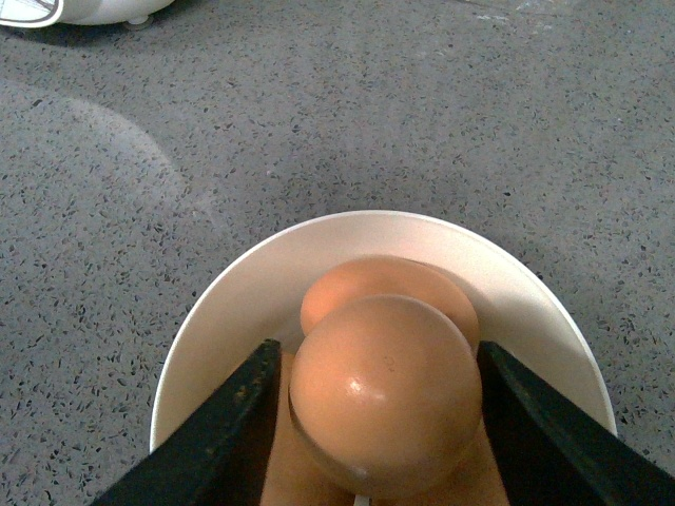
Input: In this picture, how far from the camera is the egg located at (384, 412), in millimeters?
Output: Roughly 76 millimeters from the viewpoint.
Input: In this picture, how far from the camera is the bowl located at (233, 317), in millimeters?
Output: Roughly 124 millimeters from the viewpoint.
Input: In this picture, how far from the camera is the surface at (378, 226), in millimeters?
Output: Roughly 130 millimeters from the viewpoint.
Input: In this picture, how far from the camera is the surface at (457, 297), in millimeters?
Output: Roughly 127 millimeters from the viewpoint.
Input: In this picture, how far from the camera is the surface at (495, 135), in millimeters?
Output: Roughly 207 millimeters from the viewpoint.
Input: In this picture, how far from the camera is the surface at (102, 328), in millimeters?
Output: Roughly 165 millimeters from the viewpoint.
